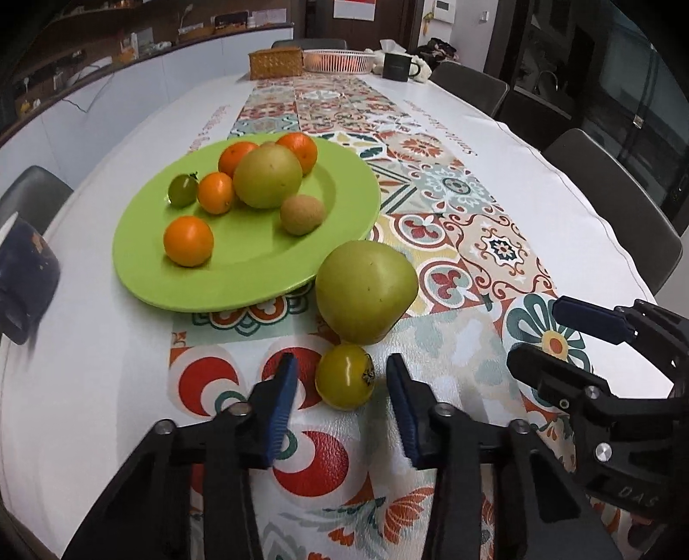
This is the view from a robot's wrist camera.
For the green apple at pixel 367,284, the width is 4.2cm.
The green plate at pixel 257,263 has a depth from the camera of 15.0cm.
